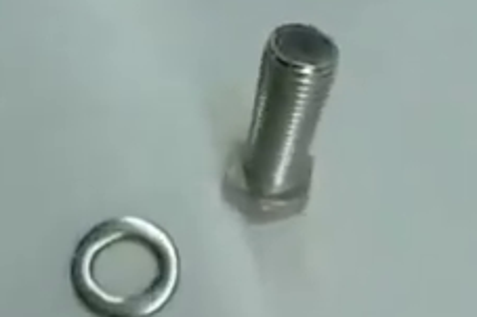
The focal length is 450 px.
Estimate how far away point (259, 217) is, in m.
0.154
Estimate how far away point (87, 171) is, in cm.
16.5
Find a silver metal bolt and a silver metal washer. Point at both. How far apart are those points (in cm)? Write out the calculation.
Silver metal bolt: pixel (267, 181), depth ≈ 14.1 cm
Silver metal washer: pixel (118, 307), depth ≈ 13.8 cm
Difference in the image plane ≈ 6.2 cm
Depth difference = 14.1 − 13.8 = 0.3 cm
Distance = √(difference in the image plane² + depth difference²) = √(6.2² + 0.3²) = 6.2 cm
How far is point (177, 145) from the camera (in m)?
0.169
